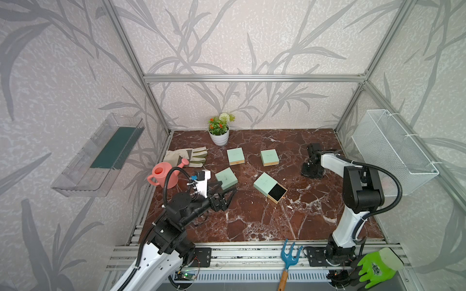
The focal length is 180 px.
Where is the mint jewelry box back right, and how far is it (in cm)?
(270, 157), 105.5 cm
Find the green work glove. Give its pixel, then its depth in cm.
(379, 266), 71.5 cm
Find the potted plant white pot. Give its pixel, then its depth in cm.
(222, 139), 109.5 cm
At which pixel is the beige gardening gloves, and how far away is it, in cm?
(196, 157), 107.9 cm
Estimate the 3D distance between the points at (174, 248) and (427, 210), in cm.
90.1
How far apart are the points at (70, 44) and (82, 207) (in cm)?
55.2
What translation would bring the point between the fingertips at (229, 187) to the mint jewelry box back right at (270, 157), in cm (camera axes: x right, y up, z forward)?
20.5, 8.8, 37.2
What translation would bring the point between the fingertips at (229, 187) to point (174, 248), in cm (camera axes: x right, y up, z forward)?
-14.9, -14.3, -15.6
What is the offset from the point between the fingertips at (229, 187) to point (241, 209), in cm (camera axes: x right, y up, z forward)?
3.8, -15.8, 20.5
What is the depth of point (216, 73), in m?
0.963
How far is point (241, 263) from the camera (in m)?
0.739
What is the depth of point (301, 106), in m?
1.141
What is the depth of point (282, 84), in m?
1.020
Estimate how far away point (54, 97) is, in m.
0.536
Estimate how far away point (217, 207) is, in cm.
60.0
